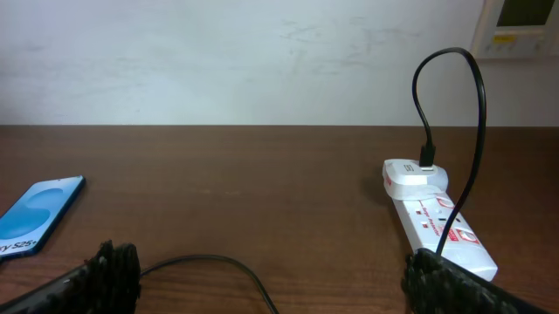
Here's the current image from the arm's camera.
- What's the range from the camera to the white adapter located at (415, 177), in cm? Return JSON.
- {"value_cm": 34.0}
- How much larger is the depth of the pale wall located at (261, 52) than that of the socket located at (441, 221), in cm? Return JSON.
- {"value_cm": 24.8}
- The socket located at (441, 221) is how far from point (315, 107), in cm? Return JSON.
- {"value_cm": 35.9}
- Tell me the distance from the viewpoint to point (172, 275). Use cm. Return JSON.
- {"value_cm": 29.3}
